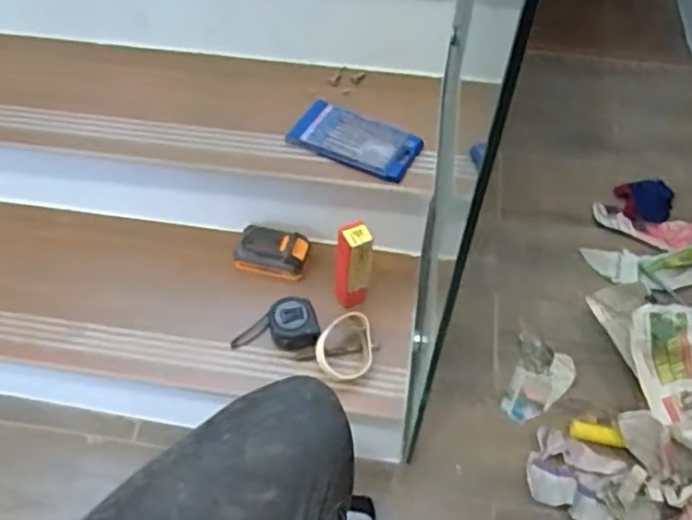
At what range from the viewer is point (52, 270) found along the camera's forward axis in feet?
3.464

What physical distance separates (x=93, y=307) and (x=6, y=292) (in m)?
0.144

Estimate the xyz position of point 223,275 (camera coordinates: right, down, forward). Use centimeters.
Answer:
(-19.8, 2.5, 104.8)

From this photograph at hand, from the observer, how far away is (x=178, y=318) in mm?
1012

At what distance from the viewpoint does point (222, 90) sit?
1091mm

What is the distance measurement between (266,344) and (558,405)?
1.753 feet

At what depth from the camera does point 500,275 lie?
1330 millimetres

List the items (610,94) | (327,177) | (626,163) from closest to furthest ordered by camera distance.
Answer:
(327,177) → (626,163) → (610,94)

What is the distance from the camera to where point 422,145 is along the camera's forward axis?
38.69 inches

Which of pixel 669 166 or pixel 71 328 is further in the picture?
pixel 669 166

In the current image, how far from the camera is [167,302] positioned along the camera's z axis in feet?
3.377

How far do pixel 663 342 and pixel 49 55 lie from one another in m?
1.164

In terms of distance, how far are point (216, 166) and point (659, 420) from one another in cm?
78.1

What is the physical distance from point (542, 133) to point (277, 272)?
89.7cm

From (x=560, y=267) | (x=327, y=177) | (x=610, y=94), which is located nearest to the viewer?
(x=327, y=177)

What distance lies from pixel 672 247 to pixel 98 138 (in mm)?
1126

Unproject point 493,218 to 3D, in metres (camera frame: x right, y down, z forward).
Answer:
(0.330, -0.093, 1.455)

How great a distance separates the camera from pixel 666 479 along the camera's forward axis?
3.299ft

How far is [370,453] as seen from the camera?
105.7 centimetres

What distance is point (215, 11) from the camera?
1059 millimetres

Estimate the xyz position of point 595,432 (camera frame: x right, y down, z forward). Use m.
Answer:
(0.419, 0.290, 1.088)

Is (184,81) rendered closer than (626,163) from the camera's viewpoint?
Yes

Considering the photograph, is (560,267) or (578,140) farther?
(578,140)
